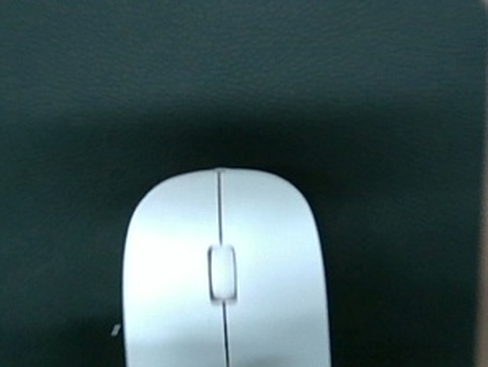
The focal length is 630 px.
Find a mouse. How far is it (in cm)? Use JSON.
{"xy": [227, 301], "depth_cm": 18.0}
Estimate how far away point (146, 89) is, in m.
0.18
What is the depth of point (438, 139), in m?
0.19
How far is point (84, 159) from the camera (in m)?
0.19
